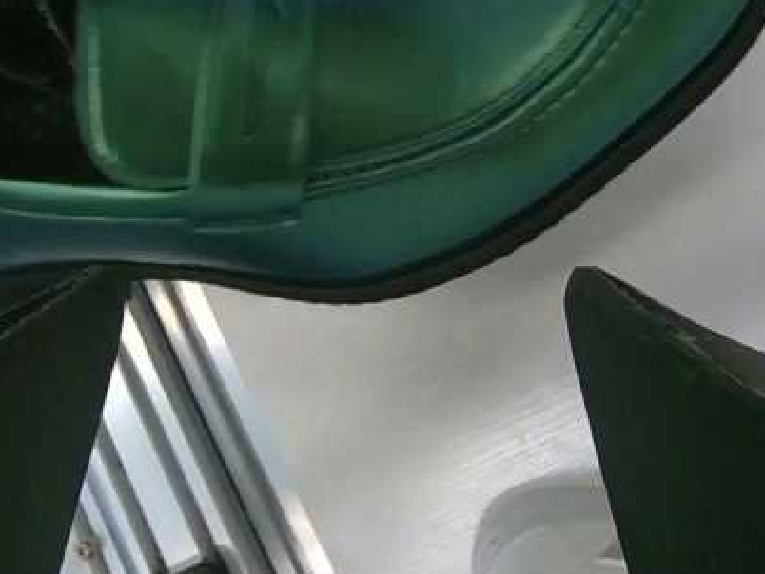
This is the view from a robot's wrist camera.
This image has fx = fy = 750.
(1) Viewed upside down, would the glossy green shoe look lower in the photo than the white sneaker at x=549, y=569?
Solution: yes
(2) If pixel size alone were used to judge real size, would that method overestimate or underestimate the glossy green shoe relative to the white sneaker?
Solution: overestimate
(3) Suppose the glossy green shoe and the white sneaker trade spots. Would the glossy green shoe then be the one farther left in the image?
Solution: no
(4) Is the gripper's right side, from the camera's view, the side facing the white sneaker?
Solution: yes
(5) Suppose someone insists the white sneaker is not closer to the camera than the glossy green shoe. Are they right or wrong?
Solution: right
